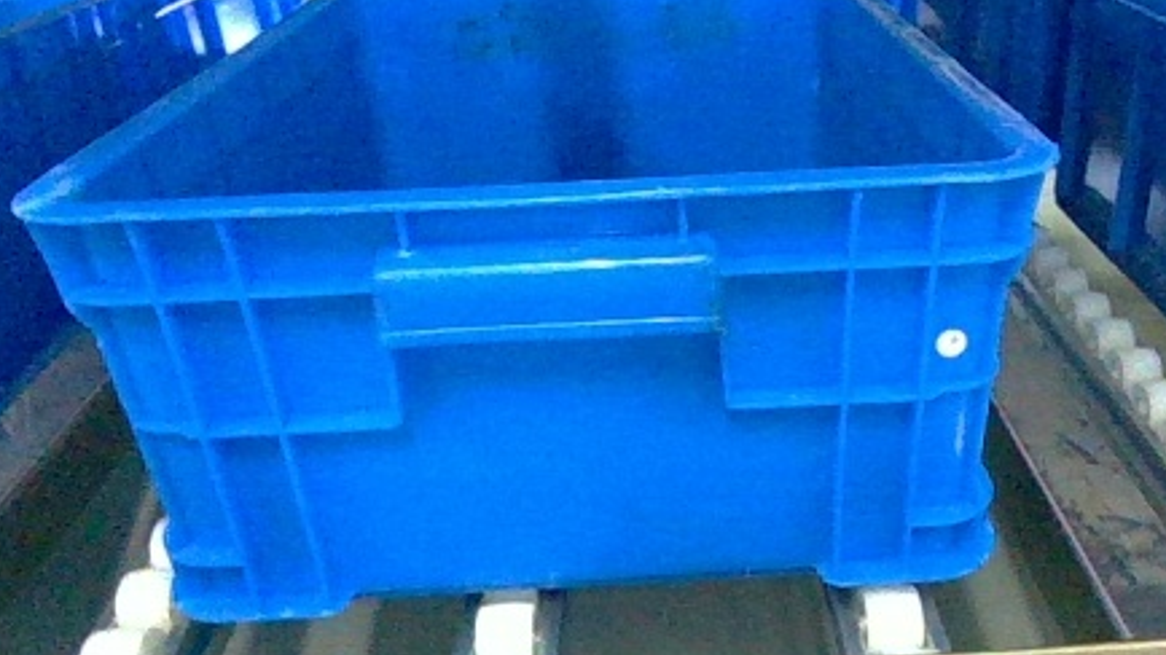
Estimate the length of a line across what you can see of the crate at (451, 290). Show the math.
True span ≈ 29.9 cm
Endpoints: (77, 312), (1018, 258)
Apparent span = √((1018 − 77)² + (312 − 258)²) = 943 px
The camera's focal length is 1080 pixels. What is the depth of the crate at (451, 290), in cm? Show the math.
Depth = focal length × true span ÷ apparent span = 1080 × 29.9 ÷ 943 = 34.2 cm
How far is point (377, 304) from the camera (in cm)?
32.3
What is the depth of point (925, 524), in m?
0.394
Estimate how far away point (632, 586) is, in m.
0.428
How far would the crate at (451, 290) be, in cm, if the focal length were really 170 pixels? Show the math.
Depth = focal length × true span ÷ apparent span = 170 × 29.9 ÷ 943 = 5.4 cm
